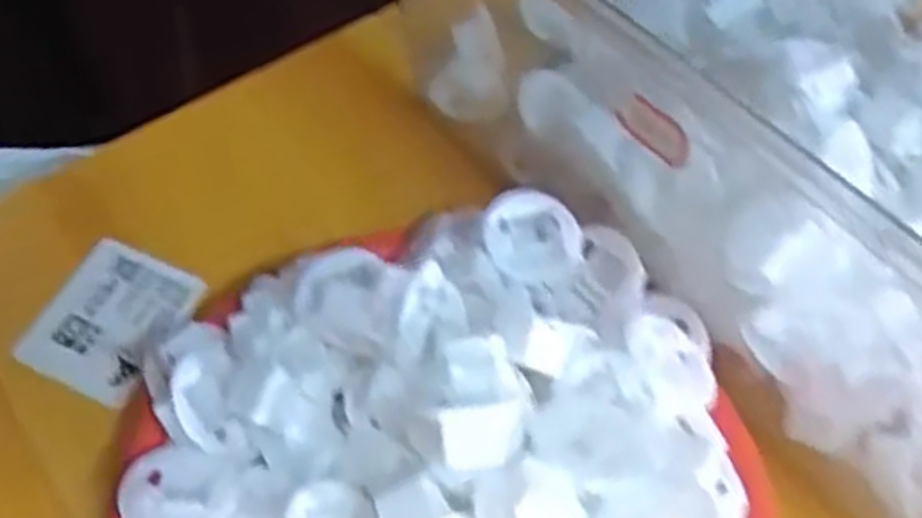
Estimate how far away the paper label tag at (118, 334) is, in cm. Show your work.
Endpoints: (155, 256), (59, 384)
Physical size: about 6.1 cm
Size in pixels = sqrt((155 - 59)^2 + (384 - 256)^2) = 160 px
Focal length: about 1000 px
Depth = focal length * physical size / size in pixels = 1000 * 6.1 / 160 = 38.1 cm
